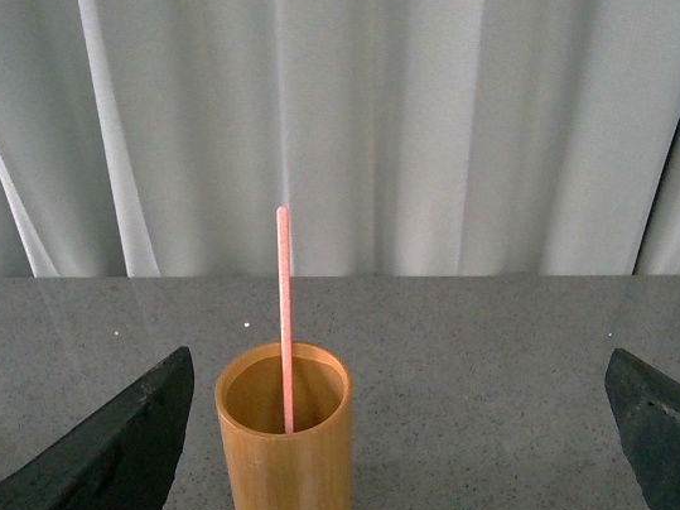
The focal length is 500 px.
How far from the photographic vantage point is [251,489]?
11.61 inches

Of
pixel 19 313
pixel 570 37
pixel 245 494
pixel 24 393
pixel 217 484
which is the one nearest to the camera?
pixel 245 494

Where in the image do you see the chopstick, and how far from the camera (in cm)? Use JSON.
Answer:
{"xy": [283, 320], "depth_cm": 32.5}

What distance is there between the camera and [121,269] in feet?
2.196

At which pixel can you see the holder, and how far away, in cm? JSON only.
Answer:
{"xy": [287, 457], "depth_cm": 27.4}

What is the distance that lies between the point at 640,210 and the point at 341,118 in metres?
0.379

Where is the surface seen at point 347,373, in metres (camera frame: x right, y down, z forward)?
(0.005, 0.072, 0.308)

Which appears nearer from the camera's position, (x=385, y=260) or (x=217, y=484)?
(x=217, y=484)

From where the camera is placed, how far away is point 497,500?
0.373 meters

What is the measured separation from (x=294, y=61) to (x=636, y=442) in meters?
0.479

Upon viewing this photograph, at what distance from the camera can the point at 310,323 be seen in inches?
21.99

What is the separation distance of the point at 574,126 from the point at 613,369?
0.530 meters

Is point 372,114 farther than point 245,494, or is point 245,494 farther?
point 372,114

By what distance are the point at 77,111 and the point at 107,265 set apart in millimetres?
198

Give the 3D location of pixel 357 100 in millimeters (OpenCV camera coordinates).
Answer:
(19, -166, 535)

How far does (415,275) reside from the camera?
2.118 feet

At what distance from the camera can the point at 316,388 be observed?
1.110 feet

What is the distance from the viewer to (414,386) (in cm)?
47.4

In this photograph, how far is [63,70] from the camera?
0.545 m
